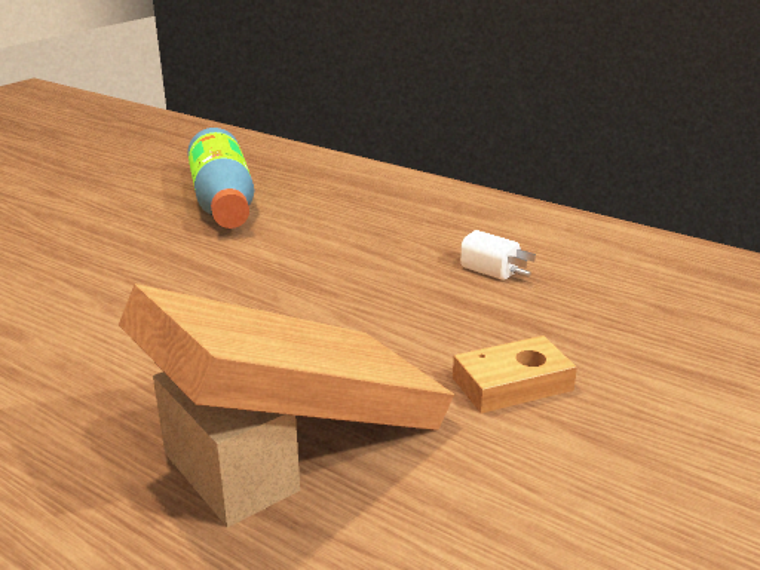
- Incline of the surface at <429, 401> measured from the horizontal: 90°
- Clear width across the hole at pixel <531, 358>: 1.8 cm
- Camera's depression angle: 28°
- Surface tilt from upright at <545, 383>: 0°
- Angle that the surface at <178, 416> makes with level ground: 89°
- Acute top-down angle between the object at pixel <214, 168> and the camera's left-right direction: 75°
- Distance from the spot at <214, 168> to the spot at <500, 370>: 33.5 cm
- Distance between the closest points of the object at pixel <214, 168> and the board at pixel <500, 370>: 25.6 cm
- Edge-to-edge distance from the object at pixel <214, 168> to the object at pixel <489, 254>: 17.9 cm
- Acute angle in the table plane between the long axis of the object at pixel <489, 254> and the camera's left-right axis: 38°
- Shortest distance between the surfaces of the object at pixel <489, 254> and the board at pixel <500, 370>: 9.5 cm
